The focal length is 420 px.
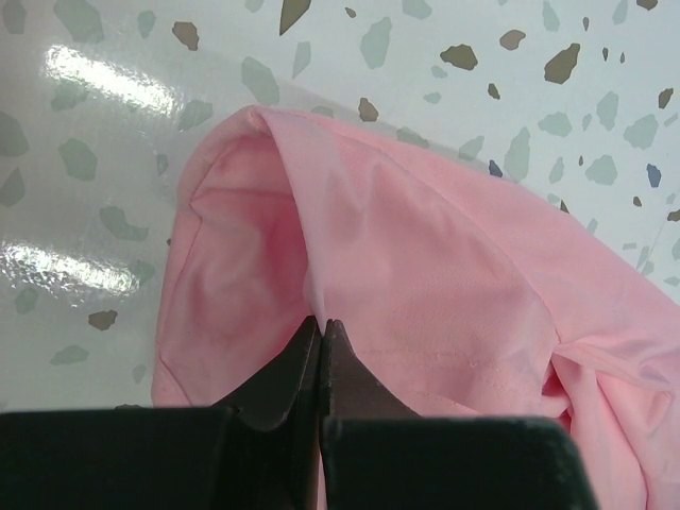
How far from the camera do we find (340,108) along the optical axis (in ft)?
0.59

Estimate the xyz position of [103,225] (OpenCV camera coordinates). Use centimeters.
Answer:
(-9.7, -1.3, 16.3)

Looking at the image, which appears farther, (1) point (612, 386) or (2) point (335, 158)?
(1) point (612, 386)

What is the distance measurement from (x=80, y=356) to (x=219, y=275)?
0.220ft

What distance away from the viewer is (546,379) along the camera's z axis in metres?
0.21

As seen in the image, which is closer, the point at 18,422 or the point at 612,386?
the point at 18,422

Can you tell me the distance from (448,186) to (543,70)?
83 mm

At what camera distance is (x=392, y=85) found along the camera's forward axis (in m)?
0.18

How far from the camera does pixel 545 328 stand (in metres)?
0.19

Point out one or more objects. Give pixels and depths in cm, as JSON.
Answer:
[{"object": "pink cloth", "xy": [425, 277], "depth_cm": 18.1}]

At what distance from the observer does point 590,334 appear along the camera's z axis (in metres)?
0.20

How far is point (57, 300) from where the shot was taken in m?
0.16

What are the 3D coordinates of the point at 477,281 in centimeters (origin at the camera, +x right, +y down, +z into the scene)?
(5.7, 1.0, 18.2)

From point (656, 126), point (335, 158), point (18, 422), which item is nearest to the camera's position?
point (18, 422)

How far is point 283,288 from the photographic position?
0.578 feet

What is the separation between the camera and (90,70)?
0.15m

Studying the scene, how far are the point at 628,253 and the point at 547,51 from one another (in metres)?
0.13

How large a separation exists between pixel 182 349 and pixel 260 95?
0.11 metres
